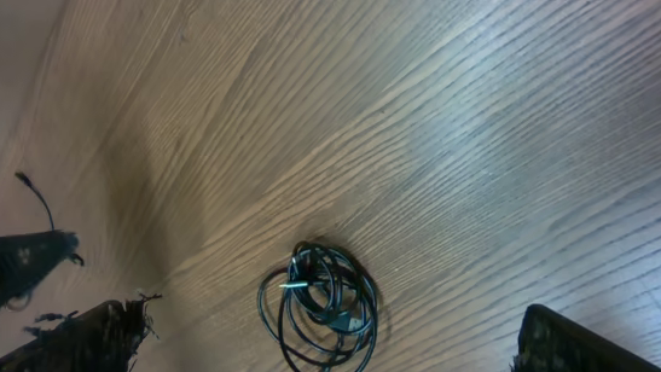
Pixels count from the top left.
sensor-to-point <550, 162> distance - 11.4 inches
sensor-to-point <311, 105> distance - 14.8 inches
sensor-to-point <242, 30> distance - 15.4 inches
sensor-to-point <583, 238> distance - 11.6 inches
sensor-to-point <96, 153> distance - 22.3 inches
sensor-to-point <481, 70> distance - 11.7 inches
